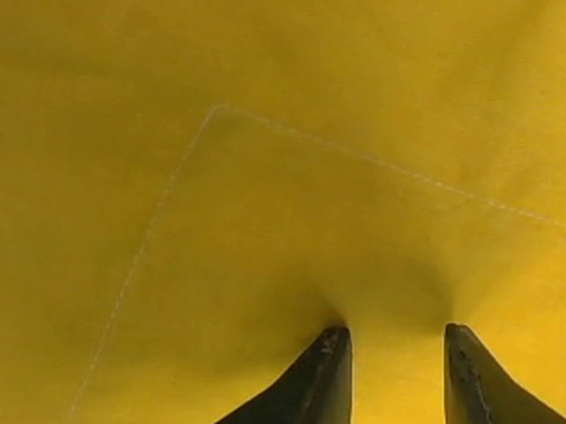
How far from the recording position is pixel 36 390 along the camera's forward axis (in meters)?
0.136

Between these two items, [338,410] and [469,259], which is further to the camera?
[469,259]

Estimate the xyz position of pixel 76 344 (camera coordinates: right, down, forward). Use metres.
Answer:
(-0.037, 0.024, 0.132)

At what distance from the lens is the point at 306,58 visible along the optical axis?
11.0 cm

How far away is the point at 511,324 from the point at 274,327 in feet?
0.173

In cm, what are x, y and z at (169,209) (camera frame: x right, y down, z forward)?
(-1.8, 0.0, 12.1)

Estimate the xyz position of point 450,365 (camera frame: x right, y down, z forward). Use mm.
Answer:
(28, 26, 116)

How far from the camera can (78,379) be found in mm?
136

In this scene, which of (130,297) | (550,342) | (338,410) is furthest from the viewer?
(550,342)

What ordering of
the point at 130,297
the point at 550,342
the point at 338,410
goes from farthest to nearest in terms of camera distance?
1. the point at 550,342
2. the point at 130,297
3. the point at 338,410

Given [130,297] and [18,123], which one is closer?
[18,123]

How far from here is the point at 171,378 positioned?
0.140 meters

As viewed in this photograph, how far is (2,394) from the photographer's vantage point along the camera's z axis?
0.135 metres

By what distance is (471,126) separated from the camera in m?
0.120

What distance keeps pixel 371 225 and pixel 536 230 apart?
0.035 meters

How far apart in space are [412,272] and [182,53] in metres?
0.061

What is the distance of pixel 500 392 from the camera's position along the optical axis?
0.318 feet

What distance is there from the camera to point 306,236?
128 millimetres

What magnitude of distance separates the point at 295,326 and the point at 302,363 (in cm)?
2.3

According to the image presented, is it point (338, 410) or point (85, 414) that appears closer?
point (338, 410)

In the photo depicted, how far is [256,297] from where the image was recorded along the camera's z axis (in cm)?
13.3

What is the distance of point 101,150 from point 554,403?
4.81 inches
